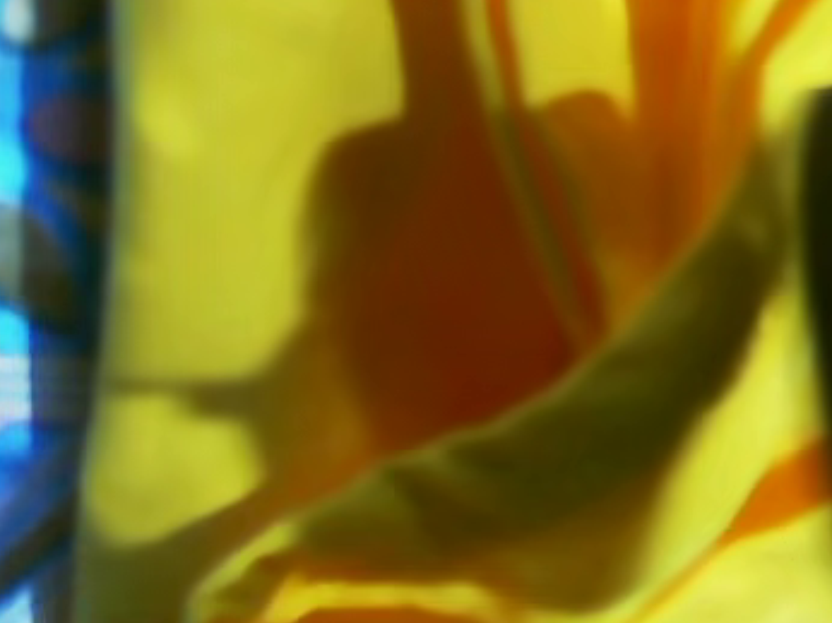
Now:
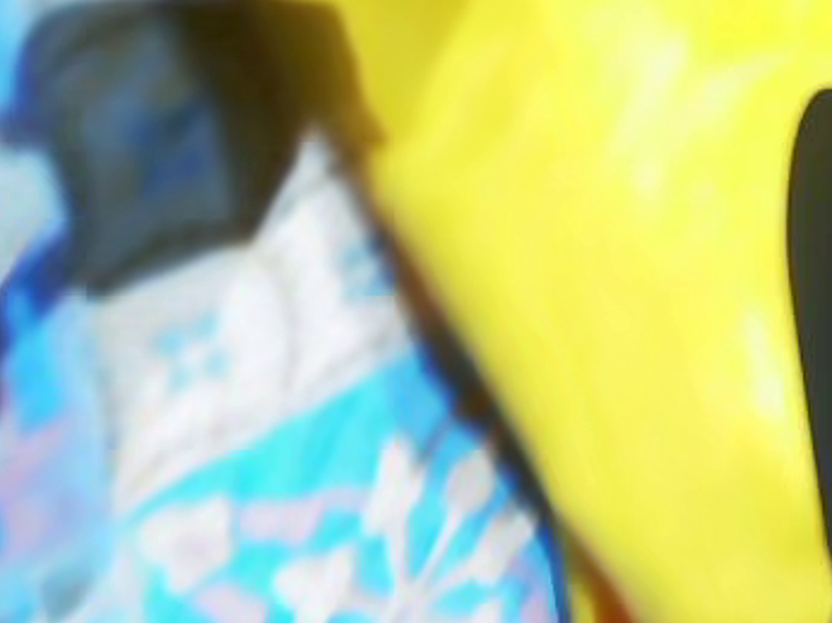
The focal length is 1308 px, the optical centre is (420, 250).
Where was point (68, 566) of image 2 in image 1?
hidden
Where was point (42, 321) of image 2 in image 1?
hidden
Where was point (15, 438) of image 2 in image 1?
hidden
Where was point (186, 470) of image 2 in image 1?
hidden
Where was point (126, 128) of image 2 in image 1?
out of view
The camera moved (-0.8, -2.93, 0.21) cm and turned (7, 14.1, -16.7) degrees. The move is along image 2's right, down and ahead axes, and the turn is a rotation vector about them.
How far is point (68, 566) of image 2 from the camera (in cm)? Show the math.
Match in image 1: hidden, so can't triangulate
Depth: about 16.8 cm
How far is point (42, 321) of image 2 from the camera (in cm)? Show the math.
Match in image 1: hidden, so can't triangulate
Depth: about 15.7 cm
